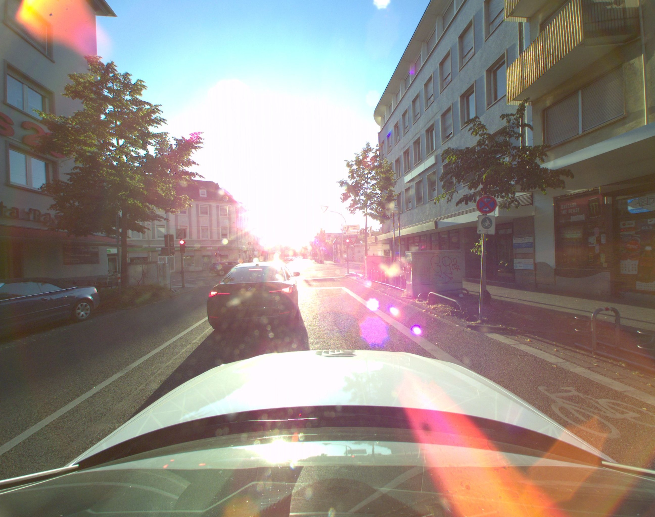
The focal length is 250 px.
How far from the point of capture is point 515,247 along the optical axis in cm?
1016

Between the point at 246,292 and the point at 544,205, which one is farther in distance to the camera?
the point at 544,205

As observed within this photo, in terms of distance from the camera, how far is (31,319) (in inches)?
223

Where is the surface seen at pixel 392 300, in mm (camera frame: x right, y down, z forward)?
(2095, 1492, 8453)

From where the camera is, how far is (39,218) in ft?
34.1

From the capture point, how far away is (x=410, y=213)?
1959 cm

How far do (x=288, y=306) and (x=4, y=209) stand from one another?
12.3 m

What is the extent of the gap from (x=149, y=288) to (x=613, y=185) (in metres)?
16.2

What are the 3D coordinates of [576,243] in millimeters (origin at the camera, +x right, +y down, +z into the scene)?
(8021, -423, 8052)

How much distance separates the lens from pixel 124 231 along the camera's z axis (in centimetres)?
1043

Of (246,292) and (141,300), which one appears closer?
(246,292)

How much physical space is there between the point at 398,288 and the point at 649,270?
687 centimetres

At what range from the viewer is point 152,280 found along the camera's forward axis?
12.1m

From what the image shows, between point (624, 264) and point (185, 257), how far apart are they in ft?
152

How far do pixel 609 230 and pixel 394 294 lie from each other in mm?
6430

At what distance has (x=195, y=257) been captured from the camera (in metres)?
38.3

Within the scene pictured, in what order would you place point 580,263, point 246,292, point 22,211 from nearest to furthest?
point 246,292 < point 580,263 < point 22,211

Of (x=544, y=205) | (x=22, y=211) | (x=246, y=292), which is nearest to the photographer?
(x=246, y=292)

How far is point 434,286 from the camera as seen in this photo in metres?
8.97

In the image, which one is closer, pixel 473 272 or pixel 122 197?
pixel 122 197

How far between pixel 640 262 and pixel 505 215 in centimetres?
358

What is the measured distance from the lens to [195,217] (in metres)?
38.3

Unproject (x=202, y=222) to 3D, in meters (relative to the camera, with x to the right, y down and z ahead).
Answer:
(-20.50, -5.40, 38.89)
